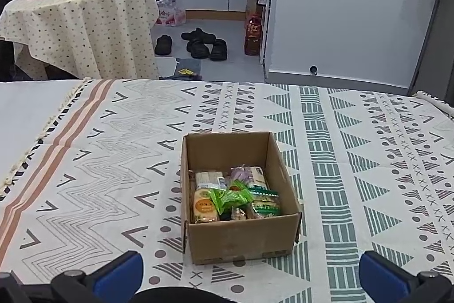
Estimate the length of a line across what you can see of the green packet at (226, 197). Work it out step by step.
Physical size ~ 5.5 cm
Edge pixels: (213, 203), (247, 188)
Size in the image = sqrt((247 - 213)**2 + (203 - 188)**2) = 37 px
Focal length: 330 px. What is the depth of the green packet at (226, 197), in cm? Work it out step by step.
Depth = focal length * physical size / size in the image = 330 * 5.5 / 37 = 49.1 cm
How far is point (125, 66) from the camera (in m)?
1.023
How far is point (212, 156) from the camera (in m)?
0.579
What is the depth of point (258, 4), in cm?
194.6
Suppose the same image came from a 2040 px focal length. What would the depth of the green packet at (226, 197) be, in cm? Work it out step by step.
Depth = focal length * physical size / size in the image = 2040 * 5.5 / 37 = 303.2 cm
